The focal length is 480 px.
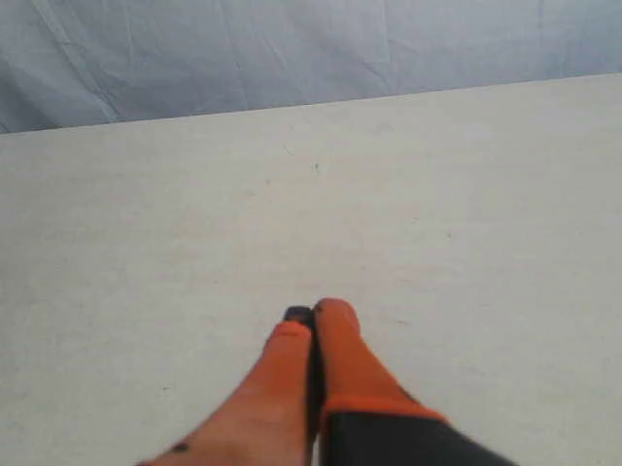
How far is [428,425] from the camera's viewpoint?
0.227 feet

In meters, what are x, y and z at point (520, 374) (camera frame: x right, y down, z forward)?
(0.104, 0.080, 0.240)

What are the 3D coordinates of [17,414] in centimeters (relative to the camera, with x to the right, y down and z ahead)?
(-17.2, 11.9, 28.5)

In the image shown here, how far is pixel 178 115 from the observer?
648 mm

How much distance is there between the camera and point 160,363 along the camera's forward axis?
0.294 m

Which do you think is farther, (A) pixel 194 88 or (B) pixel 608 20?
(A) pixel 194 88

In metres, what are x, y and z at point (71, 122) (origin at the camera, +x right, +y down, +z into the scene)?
(-0.336, -0.127, 0.681)

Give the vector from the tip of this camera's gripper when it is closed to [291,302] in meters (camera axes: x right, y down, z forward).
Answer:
(-0.014, 0.025, 0.193)

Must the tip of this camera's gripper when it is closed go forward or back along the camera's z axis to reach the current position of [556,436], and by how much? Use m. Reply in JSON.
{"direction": "forward", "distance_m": 0.092}

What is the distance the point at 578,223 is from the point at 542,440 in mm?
160

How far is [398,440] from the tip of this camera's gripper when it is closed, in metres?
0.056

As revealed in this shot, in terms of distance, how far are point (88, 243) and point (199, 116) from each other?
0.697ft

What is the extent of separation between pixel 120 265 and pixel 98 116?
37.1 centimetres

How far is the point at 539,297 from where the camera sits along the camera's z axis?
0.276 metres

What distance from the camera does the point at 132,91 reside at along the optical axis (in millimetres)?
635

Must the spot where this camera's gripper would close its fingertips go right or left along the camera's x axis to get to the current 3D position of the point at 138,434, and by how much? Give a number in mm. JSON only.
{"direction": "left", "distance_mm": 93}

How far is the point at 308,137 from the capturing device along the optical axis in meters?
0.482

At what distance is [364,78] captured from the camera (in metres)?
0.577

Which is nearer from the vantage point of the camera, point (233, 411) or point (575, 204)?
point (233, 411)

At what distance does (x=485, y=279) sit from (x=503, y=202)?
0.082m

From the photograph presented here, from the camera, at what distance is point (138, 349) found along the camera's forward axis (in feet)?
1.008

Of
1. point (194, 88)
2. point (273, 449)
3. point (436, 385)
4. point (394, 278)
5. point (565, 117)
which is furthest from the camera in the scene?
point (194, 88)

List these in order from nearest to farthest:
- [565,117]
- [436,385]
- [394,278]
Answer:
[436,385] → [394,278] → [565,117]

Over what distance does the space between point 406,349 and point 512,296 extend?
0.233 ft

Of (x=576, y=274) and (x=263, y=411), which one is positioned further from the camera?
(x=576, y=274)

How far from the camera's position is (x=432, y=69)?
0.559 metres

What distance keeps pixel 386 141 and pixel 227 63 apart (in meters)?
0.248
